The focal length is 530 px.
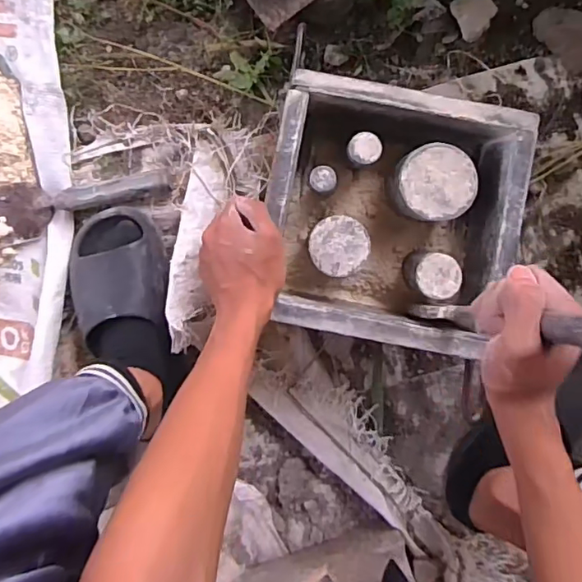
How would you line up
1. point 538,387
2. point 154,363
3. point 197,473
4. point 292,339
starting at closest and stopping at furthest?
point 197,473 → point 538,387 → point 154,363 → point 292,339

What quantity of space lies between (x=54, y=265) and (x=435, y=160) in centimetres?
43.9

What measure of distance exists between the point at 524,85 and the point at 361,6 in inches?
8.64

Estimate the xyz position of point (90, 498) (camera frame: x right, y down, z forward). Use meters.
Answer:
(-0.120, 0.119, 0.353)

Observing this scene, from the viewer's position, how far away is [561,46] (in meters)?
0.571

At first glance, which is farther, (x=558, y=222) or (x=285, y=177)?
(x=558, y=222)

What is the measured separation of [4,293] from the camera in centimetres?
65.2

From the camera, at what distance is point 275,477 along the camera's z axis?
681 mm

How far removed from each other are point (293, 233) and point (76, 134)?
0.950 ft

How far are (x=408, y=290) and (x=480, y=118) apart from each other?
0.193 metres

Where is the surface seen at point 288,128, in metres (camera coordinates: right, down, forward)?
(-0.002, -0.158, 0.495)

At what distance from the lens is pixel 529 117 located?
481 millimetres

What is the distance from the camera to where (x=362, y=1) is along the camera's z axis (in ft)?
1.952

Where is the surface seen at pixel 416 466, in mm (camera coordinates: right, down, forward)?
(149, 198, 678)

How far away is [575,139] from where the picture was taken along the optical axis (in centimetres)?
61.1

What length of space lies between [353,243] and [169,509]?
29.0 centimetres

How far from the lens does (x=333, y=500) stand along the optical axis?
69.0cm

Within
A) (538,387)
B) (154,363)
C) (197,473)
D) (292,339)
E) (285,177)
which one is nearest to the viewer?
(197,473)

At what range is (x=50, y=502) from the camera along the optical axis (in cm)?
32.6

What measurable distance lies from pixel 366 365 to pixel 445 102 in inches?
12.83

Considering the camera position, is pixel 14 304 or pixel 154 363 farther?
pixel 14 304

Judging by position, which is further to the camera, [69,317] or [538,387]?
[69,317]

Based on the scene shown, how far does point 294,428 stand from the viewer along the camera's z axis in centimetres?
65.0
